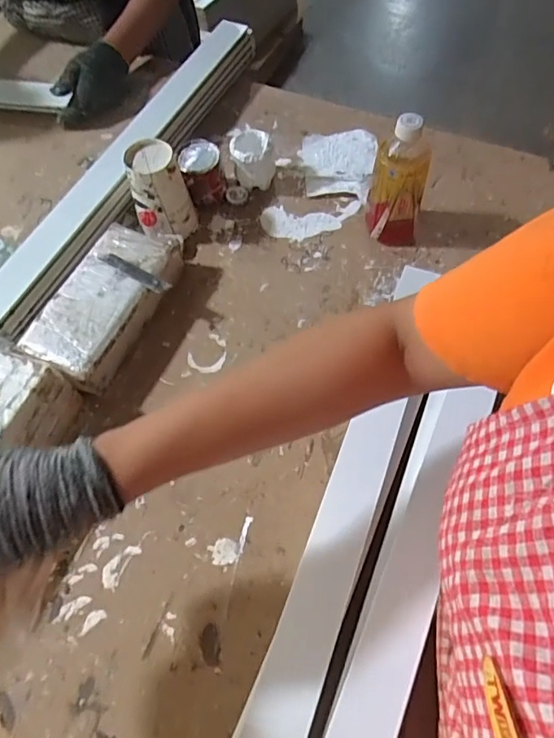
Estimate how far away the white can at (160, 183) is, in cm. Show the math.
Opposite edges: (150, 139), (183, 239)
Real span ≈ 14.2 cm
Span in pixels = √((183 - 150)² + (239 - 139)²) = 105 px
Focal length ≈ 520 px
Depth = focal length × real span / span in pixels = 520 × 14.2 / 105 = 70.3 cm
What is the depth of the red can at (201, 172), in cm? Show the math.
Opposite edges: (196, 139), (207, 206)
Real span ≈ 9.7 cm
Span in pixels = √((207 - 196)² + (206 - 139)²) = 68 px
Depth = focal length × real span / span in pixels = 520 × 9.7 / 68 = 74.2 cm
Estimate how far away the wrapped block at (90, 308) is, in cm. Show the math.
Opposite edges: (175, 236), (76, 386)
Real span ≈ 22.2 cm
Span in pixels = √((175 - 76)² + (386 - 236)²) = 180 px
Depth = focal length × real span / span in pixels = 520 × 22.2 / 180 = 64.1 cm
